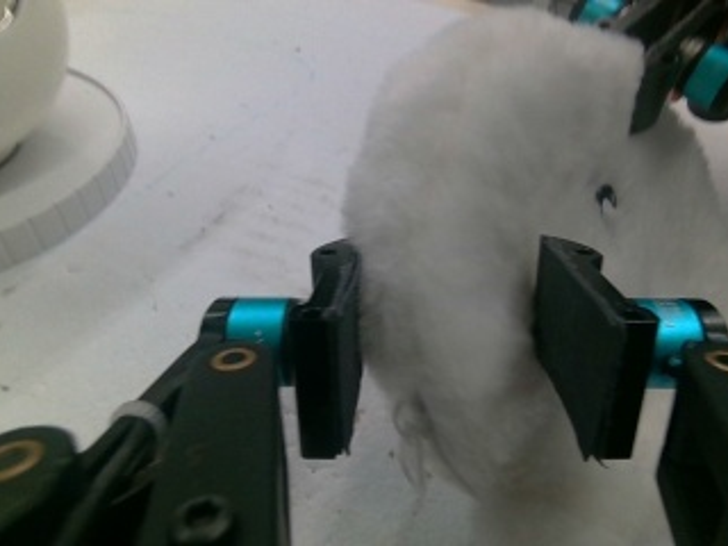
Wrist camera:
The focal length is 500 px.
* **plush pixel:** (494, 205)
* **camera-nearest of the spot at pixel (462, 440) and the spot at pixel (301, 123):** The spot at pixel (462, 440).
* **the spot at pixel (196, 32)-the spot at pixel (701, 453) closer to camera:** The spot at pixel (701, 453).
